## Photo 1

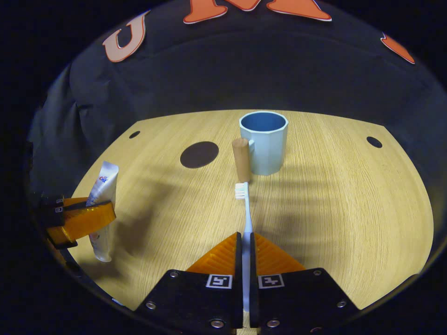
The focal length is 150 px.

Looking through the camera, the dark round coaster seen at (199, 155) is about 13.5 in away.
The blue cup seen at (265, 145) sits 8.2 in from the camera.
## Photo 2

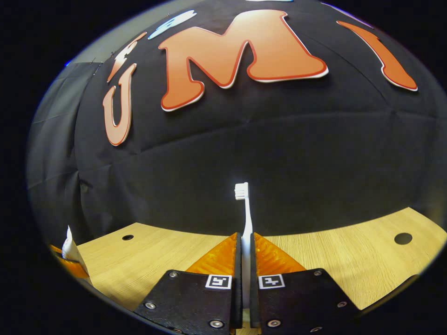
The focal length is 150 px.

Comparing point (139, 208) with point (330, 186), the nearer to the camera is point (330, 186).
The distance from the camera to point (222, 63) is 9.0 in.
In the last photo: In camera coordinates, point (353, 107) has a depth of 6.6 in.
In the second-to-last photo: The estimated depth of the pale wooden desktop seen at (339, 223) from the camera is 6.4 in.
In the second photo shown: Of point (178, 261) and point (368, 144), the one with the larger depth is point (178, 261).
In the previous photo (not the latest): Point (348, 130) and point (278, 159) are 11.7 in apart.
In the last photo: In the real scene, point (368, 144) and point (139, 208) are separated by 29.3 in, point to point.
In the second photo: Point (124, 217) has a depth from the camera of 24.0 in.
